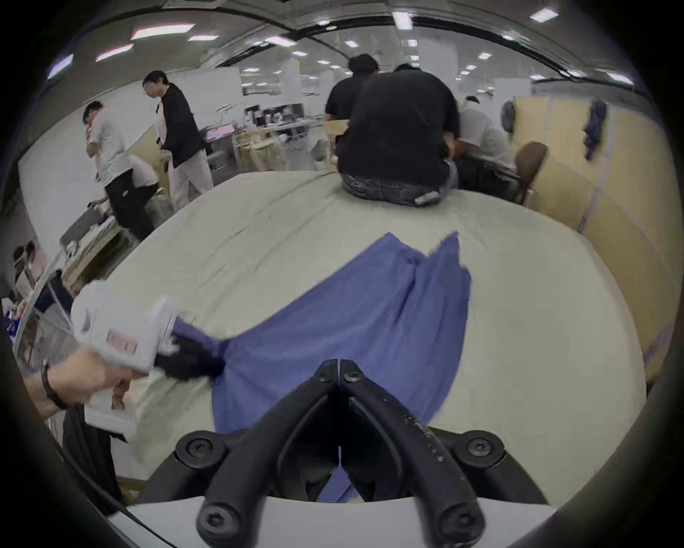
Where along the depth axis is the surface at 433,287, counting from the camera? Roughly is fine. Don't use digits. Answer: three hundred forty-two millimetres
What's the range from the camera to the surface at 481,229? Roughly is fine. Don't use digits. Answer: four hundred seventy-five millimetres
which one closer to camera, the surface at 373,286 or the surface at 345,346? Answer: the surface at 345,346
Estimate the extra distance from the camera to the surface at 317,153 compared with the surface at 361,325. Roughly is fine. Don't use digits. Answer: one thousand four hundred forty-eight millimetres
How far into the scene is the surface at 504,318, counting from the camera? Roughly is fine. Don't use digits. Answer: two hundred eighty-three millimetres
